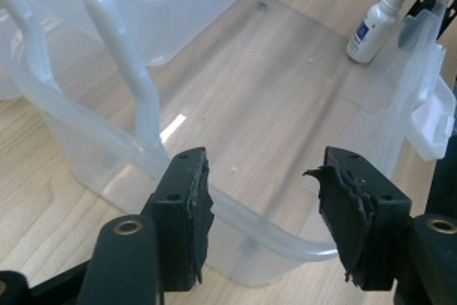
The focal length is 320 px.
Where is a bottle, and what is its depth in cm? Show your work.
Position in the image: (366, 42)
Endpoints: (363, 21), (387, 35)
Size in the image = sqrt((387 - 363)^2 + (35 - 21)^2) = 28 px
Actual size ≈ 2.8 cm
Distance from the camera = focal length * actual size / size in the image = 320 * 2.8 / 28 = 32.0 cm
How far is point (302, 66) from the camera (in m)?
0.332
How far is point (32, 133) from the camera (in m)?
0.234
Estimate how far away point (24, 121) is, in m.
0.237
